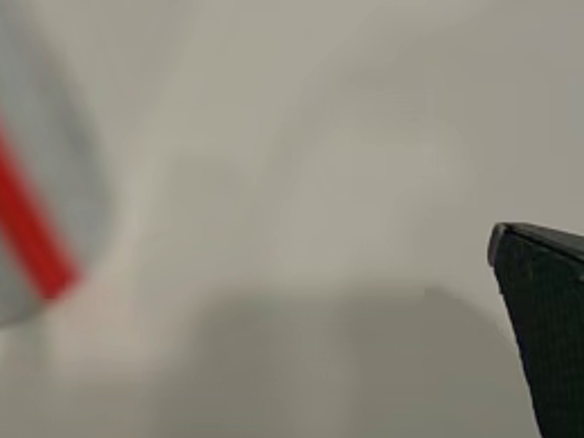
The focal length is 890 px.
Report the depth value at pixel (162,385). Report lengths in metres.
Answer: Roughly 0.166 m
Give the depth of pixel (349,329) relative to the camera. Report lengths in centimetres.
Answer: Roughly 16.5 cm
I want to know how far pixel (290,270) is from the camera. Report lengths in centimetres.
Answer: Roughly 17.8 cm
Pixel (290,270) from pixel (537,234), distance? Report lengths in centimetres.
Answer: Roughly 8.1 cm
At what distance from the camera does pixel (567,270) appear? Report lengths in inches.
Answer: Roughly 3.7 in
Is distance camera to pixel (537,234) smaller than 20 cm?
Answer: Yes
